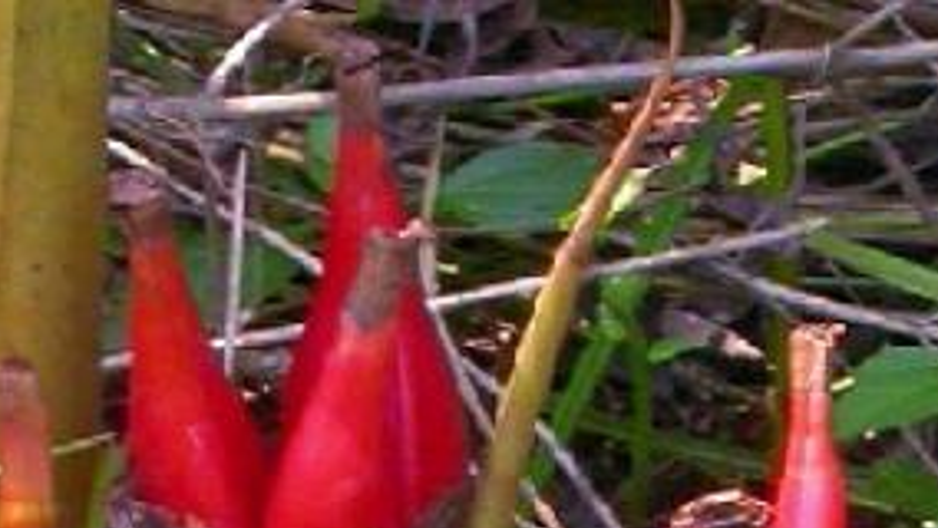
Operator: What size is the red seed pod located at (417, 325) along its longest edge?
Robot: 4.6 centimetres.
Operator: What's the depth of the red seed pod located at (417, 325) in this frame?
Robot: 48.8 centimetres.
